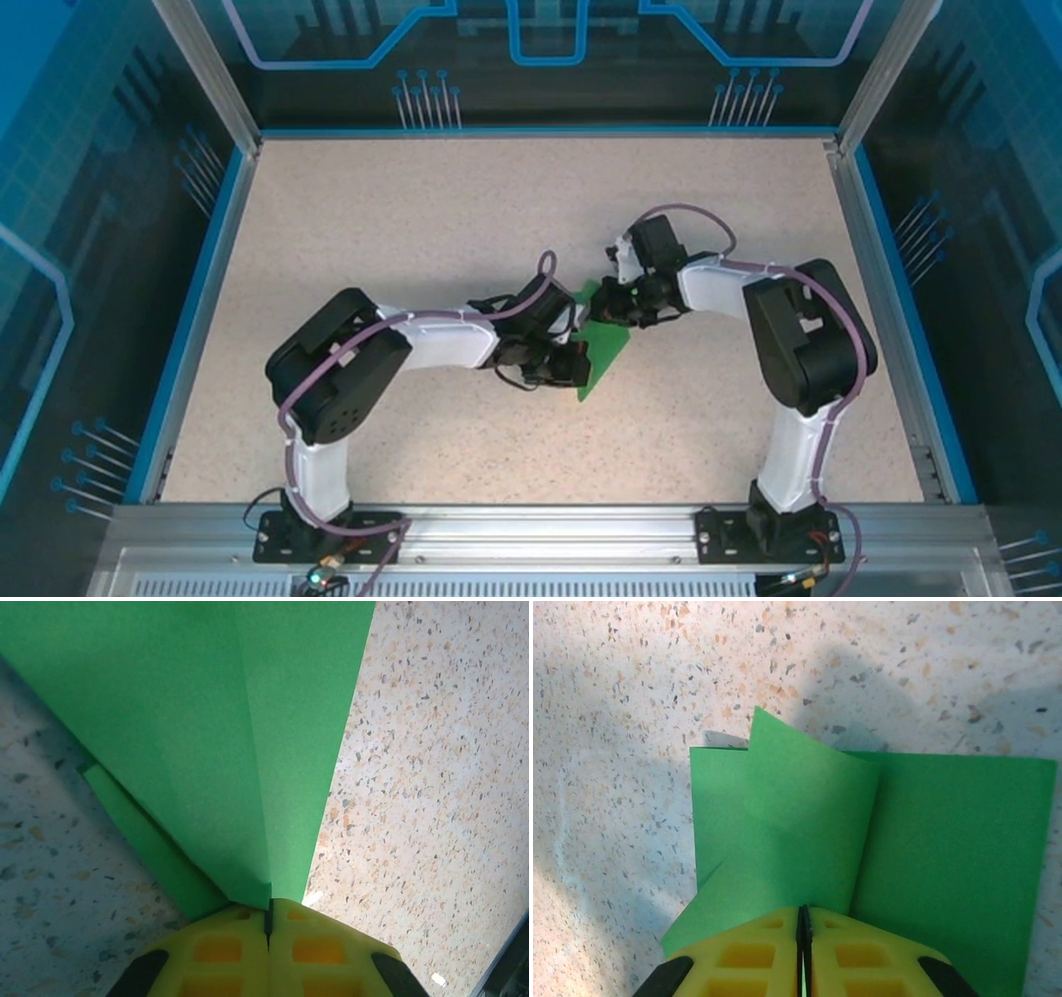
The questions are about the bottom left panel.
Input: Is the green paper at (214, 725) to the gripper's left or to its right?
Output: Left, as far as I can tell.
